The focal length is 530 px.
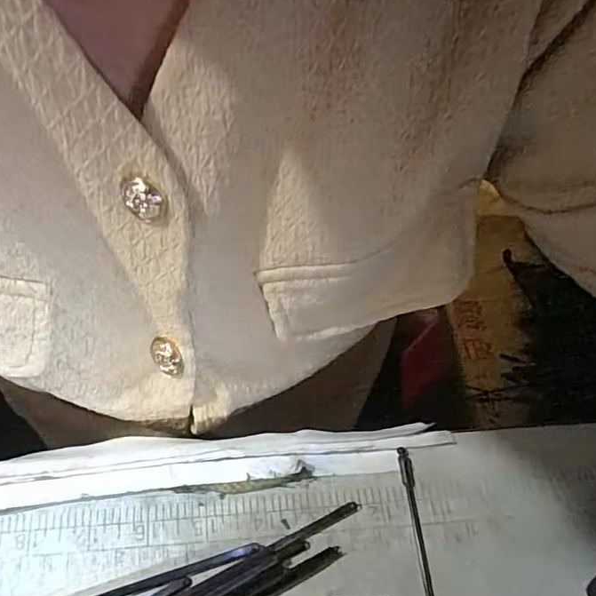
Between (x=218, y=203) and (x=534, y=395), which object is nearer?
(x=218, y=203)

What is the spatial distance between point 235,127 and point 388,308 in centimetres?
10.5

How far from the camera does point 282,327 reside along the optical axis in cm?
23.8

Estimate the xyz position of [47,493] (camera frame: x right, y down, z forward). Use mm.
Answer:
(-109, 85, 217)

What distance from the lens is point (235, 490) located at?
22.5 cm

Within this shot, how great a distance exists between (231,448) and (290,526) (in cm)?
4.2

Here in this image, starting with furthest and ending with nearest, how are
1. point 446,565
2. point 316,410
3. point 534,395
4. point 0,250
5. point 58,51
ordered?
1. point 534,395
2. point 316,410
3. point 446,565
4. point 0,250
5. point 58,51

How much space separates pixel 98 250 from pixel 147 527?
0.118 metres

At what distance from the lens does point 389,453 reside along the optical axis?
23.8 cm

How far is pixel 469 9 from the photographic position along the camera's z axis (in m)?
0.164

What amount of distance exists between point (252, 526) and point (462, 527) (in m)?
0.089

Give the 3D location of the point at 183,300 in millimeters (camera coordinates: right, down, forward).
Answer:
(-47, 1, 213)

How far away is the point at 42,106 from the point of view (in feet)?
0.562

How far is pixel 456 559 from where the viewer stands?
218mm

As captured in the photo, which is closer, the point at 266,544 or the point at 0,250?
the point at 0,250

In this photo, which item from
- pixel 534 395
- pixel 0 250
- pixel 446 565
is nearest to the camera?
pixel 0 250

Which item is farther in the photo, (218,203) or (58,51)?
(218,203)

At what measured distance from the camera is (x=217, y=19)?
6.51 inches

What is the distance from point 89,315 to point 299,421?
19.7 cm

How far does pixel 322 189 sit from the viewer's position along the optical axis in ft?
0.645

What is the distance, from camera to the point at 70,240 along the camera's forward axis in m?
0.200

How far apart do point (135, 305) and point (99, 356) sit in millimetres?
28

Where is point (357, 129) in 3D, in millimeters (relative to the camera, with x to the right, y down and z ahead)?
(19, -55, 184)
